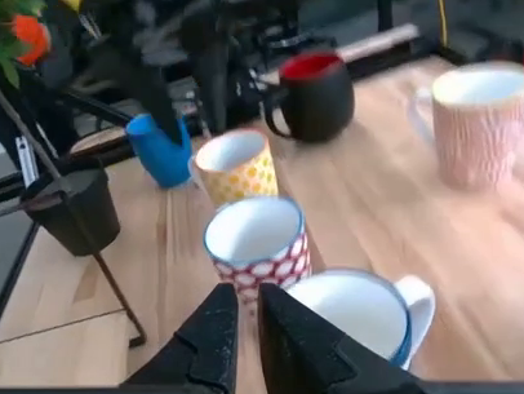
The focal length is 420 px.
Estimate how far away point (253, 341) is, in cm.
39.2
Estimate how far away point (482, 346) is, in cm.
32.2
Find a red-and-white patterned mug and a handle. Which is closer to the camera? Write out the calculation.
Red-and-white patterned mug: at (256, 240), depth ≈ 37.9 cm
Handle: at (416, 292), depth ≈ 26.9 cm
Comparison: 26.9 < 37.9
Closer to the camera: handle
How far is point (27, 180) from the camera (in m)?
0.700
